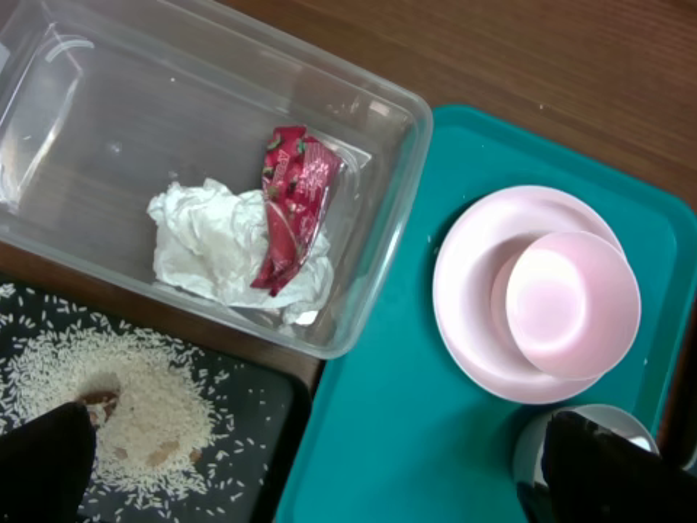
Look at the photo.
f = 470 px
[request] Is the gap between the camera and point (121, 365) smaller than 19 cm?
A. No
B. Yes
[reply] A. No
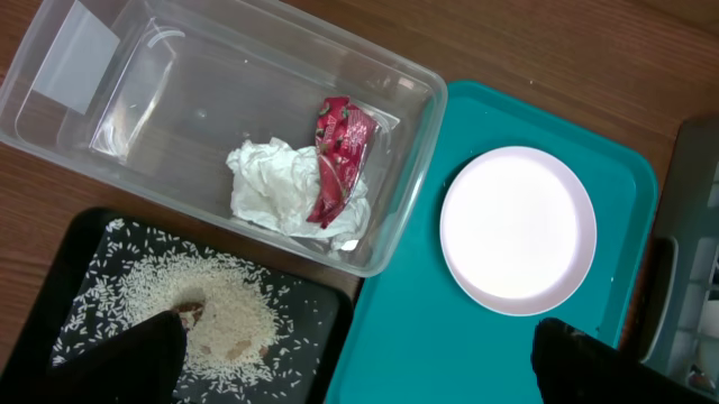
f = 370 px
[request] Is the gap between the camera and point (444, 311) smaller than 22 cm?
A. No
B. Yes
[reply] A. No
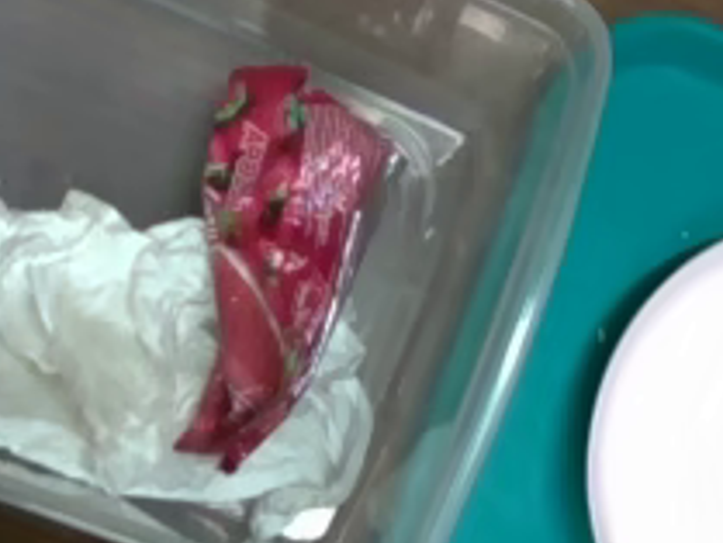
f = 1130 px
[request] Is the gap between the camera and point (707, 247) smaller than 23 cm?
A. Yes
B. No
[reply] B. No
